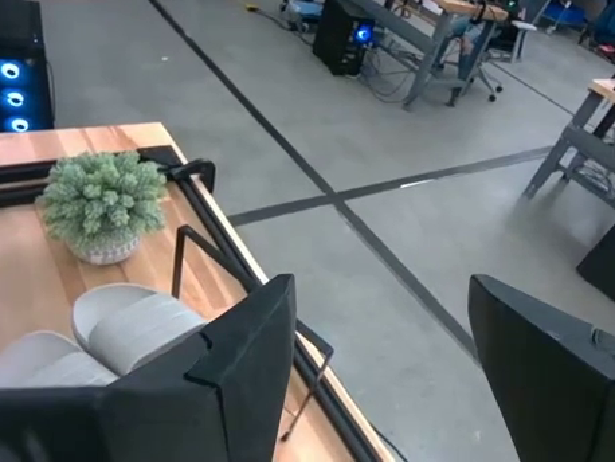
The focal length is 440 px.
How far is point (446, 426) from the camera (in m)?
1.558
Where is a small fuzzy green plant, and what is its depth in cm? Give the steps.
Location: (102, 195)
Edge pixels: (102, 153), (105, 247)
Size in pixels = √((105 − 102)² + (247 − 153)²) = 94 px
Physical size ≈ 11.8 cm
Depth = focal length × physical size ÷ size in pixels = 440 × 11.8 ÷ 94 = 55.2 cm
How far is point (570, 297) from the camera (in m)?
2.332
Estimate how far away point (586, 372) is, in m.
0.067
